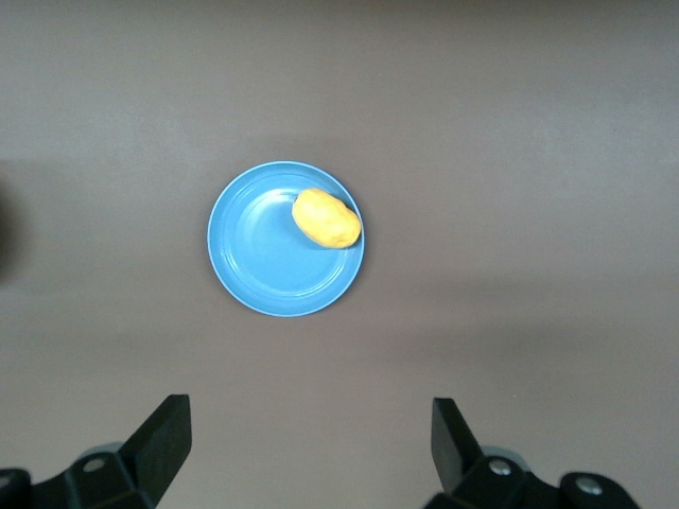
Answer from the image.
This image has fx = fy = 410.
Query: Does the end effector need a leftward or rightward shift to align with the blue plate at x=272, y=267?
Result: left
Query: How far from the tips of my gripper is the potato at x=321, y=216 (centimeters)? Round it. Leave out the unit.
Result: 34
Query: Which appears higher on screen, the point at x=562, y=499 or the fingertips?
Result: the fingertips
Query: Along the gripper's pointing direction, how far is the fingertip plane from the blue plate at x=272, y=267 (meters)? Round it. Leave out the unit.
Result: 0.38
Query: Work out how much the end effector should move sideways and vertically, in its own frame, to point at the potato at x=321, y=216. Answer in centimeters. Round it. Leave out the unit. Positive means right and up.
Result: -1, 7
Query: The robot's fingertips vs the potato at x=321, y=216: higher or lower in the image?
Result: lower
